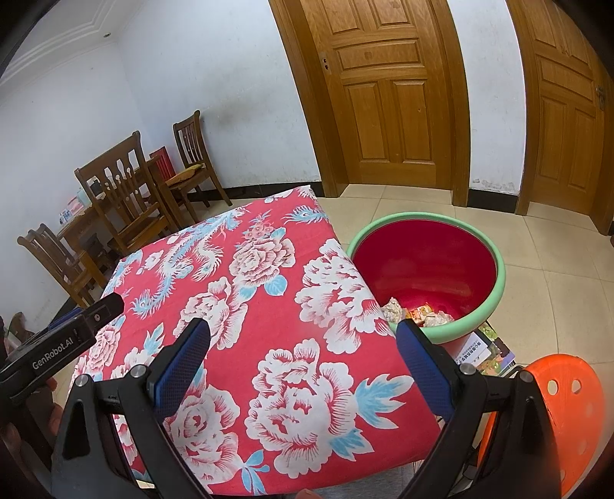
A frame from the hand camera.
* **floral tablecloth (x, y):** <269, 307>
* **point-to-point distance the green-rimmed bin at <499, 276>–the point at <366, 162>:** 150.2 cm.
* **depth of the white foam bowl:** No white foam bowl visible.
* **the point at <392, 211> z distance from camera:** 133.8 cm.
